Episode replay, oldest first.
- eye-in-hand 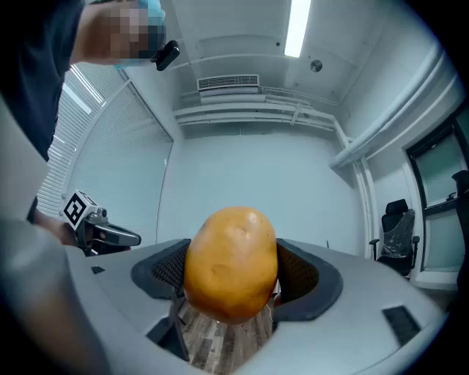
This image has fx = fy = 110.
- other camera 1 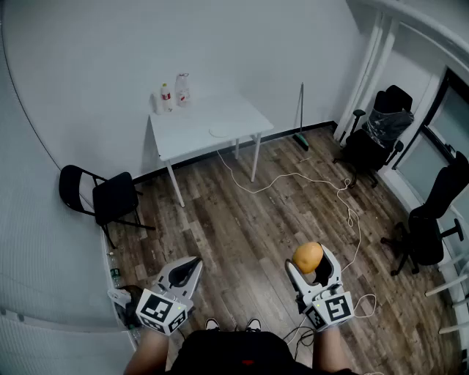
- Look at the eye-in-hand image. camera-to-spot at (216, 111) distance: 169cm.
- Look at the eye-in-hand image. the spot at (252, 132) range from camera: 200cm.
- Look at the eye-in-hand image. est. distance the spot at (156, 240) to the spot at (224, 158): 160cm.
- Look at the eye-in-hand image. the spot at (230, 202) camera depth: 160cm.
